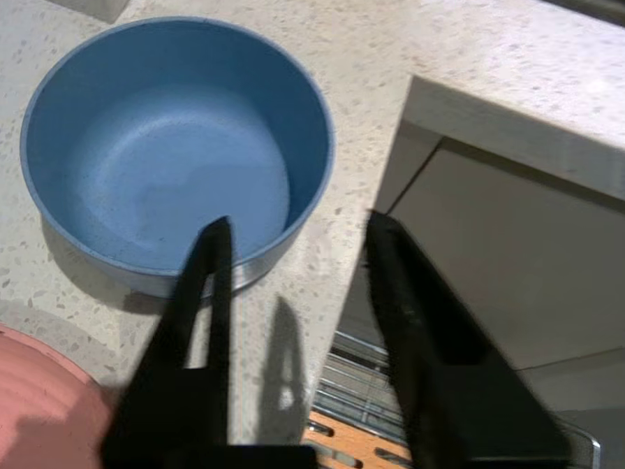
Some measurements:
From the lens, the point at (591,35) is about 35cm away.
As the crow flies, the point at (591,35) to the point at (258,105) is 27cm.
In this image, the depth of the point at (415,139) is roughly 35cm.
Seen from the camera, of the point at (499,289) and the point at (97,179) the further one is the point at (499,289).
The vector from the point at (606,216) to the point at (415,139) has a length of 16cm.
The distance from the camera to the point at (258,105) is 22cm.
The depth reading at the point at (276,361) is 20cm.
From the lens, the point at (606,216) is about 38cm away.
